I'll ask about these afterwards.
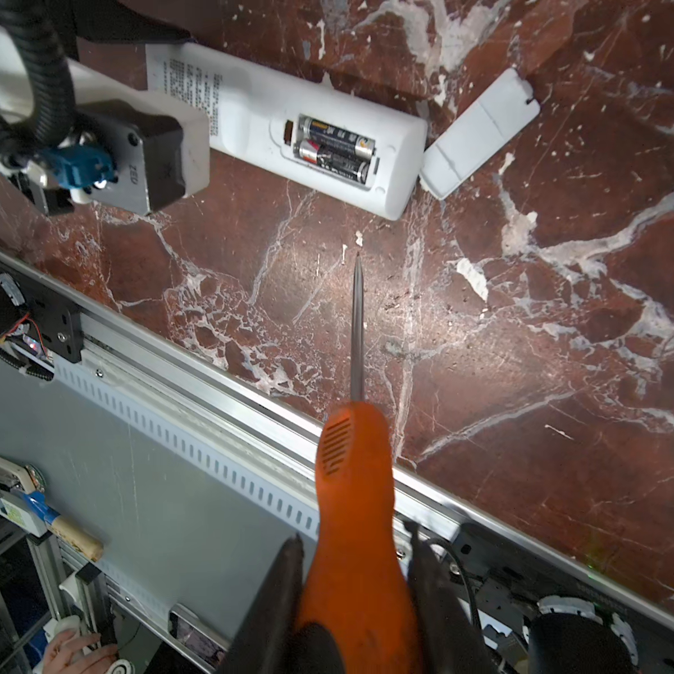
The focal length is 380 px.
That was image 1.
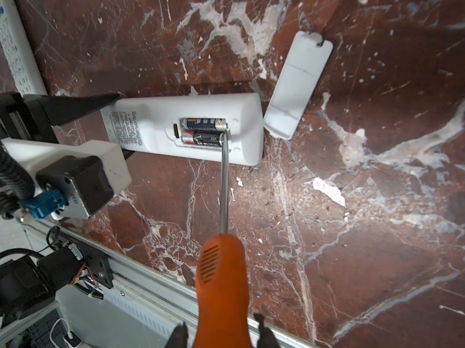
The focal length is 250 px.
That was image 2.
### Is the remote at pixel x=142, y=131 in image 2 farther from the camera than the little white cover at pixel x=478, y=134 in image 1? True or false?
True.

